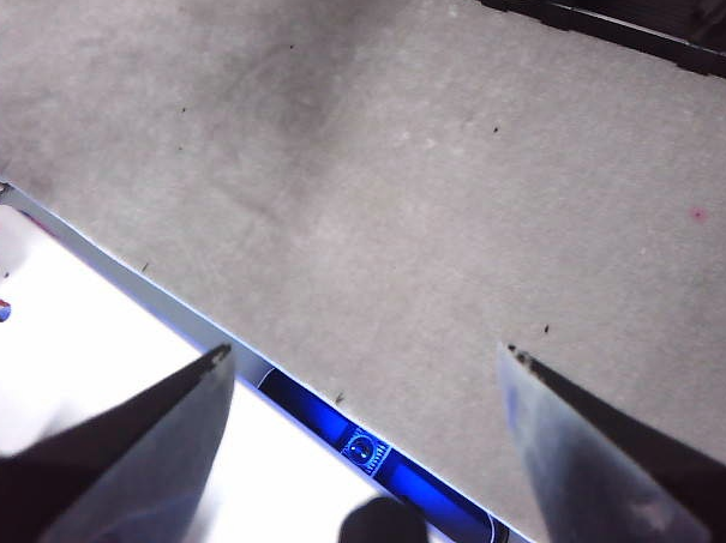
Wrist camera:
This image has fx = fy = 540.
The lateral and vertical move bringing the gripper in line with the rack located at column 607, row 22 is 18.0 cm right and 8.8 cm up.
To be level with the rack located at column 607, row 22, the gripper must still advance 34.4 cm.
